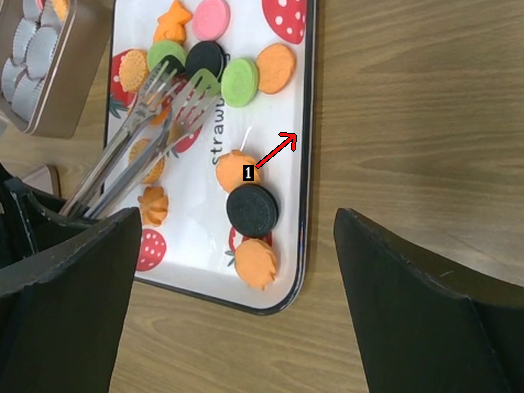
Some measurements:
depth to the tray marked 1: 36.0 cm
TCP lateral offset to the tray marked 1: 4.8 cm to the right
